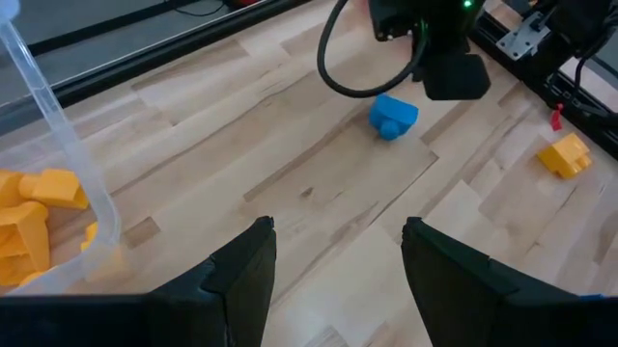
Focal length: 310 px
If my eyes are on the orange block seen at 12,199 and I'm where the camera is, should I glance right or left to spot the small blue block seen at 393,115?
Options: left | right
right
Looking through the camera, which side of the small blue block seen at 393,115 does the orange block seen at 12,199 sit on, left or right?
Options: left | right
left
